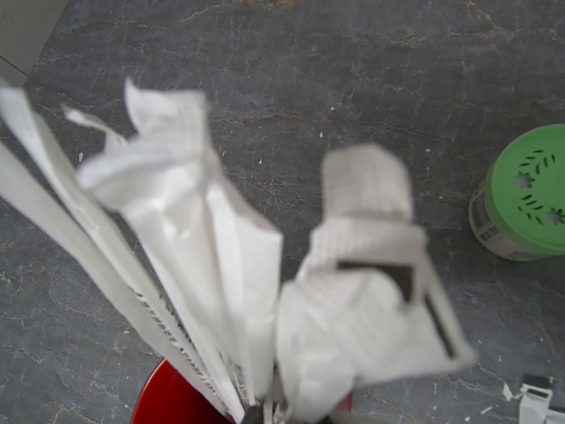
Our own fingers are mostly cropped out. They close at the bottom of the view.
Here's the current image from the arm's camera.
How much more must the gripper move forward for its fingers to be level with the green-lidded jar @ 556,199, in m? 0.097 m along the approach axis.
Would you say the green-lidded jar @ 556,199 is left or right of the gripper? right
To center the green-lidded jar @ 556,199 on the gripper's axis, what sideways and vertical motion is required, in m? Shift 0.146 m to the right and 0.036 m up.
